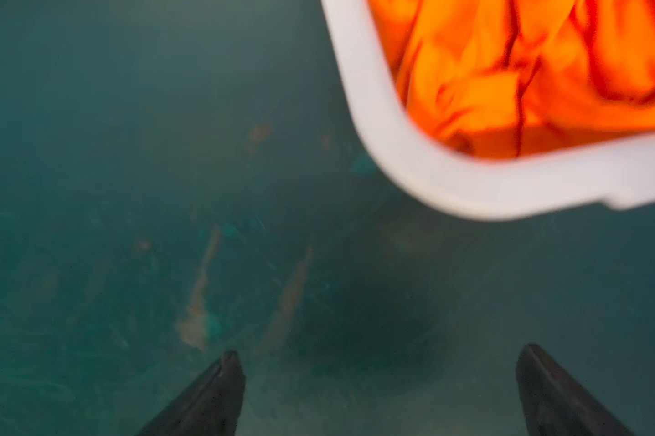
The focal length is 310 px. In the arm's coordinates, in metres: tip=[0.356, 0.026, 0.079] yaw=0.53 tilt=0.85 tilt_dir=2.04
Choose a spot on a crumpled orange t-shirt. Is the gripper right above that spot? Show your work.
Crumpled orange t-shirt: pixel (526, 43)
Going straight down, the gripper lands at: (361, 353)
Gap right in the picture ≈ 0.083 m
Gap up in the picture ≈ 0.139 m
Picture right, in the arm's axes = (cos(yaw), sin(yaw)) = (cos(0.53), sin(0.53)) = (0.863, 0.506)
Picture up, in the arm's axes = (-sin(yaw), cos(yaw)) = (-0.506, 0.863)
Move = gap right * picture right + gap up * picture up = 0.083 * (0.863, 0.506) + 0.139 * (-0.506, 0.863) = (0.001, 0.162) m
Goal = tip + move = (0.356, 0.026) + (0.001, 0.162) = (0.357, 0.188) m
Length of the move = sqrt(0.001^2 + 0.162^2) = 0.162 m
Lined up (within 0.02 m)? 0.162 >= 0.02, so no
